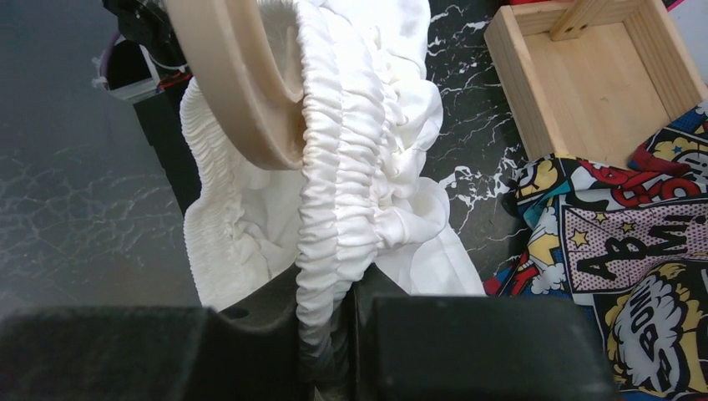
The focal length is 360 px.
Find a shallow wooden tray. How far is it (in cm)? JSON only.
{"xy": [600, 85], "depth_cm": 50.6}
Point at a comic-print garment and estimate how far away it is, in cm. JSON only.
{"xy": [615, 255], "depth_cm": 38.9}
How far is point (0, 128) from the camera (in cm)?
44.0
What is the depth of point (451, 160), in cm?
46.6
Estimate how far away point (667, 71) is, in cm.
49.2
